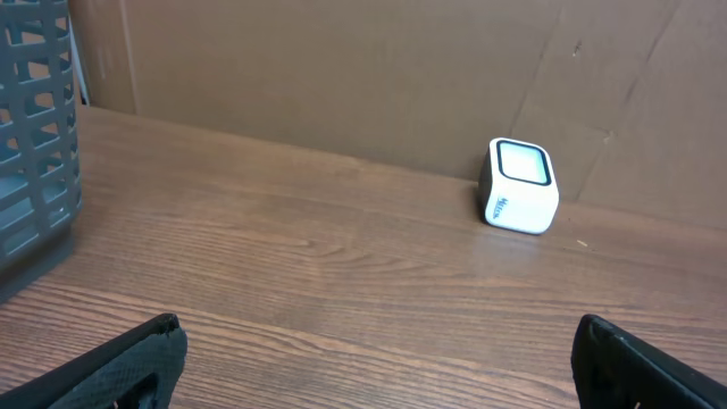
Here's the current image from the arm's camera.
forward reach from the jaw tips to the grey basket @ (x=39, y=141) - 182 millimetres
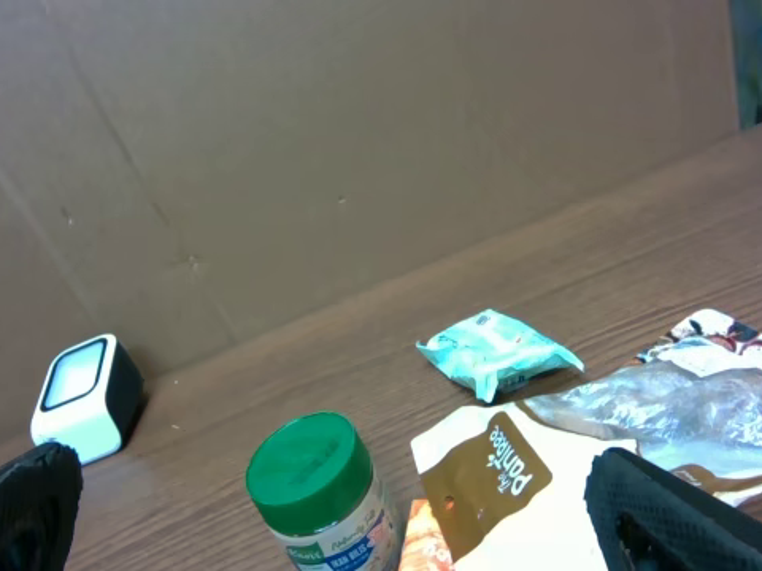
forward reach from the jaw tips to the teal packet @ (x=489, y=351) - 260 millimetres
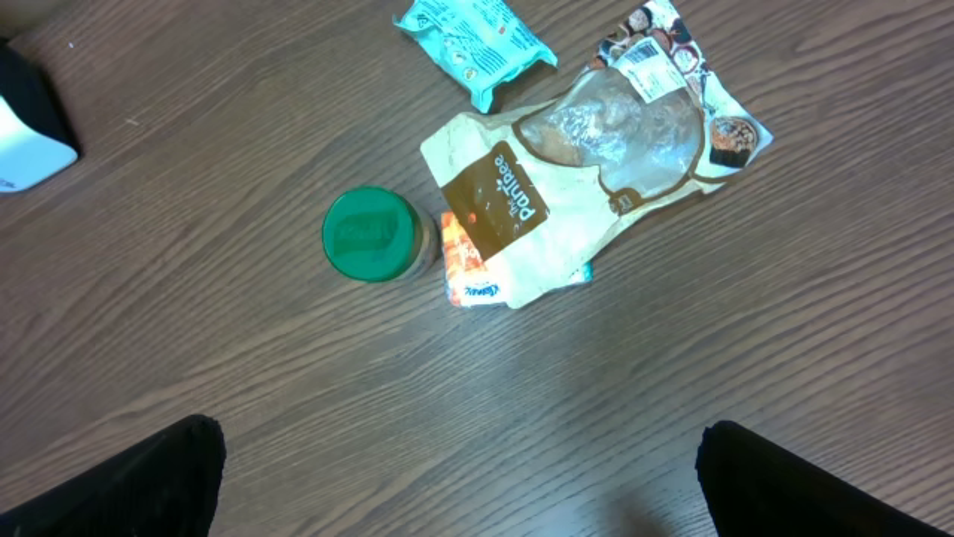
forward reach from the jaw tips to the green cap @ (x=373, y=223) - 238 millimetres
